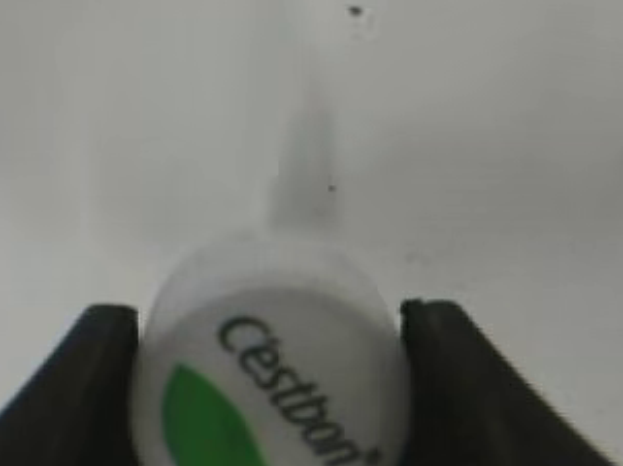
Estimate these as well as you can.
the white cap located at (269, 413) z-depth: 10.5 centimetres
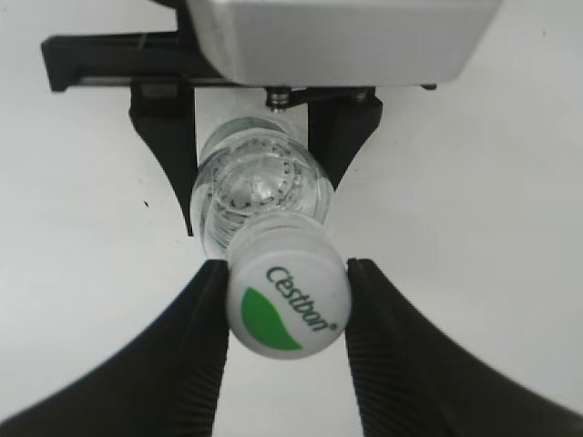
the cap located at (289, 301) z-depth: 10.1 centimetres
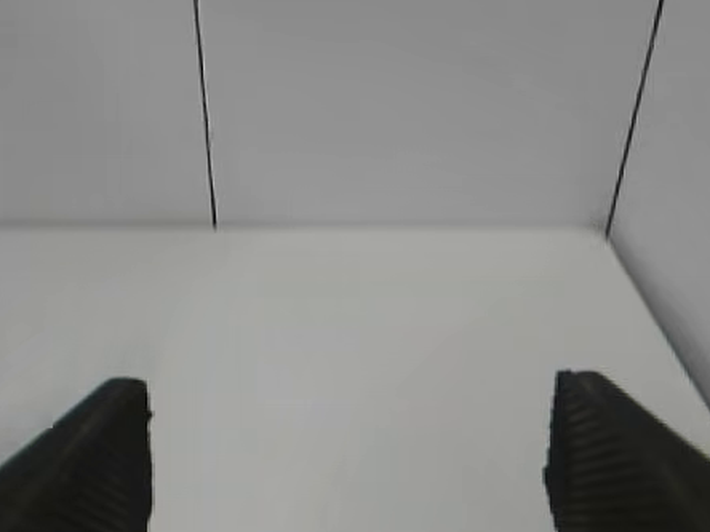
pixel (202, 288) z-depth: 63.2 centimetres
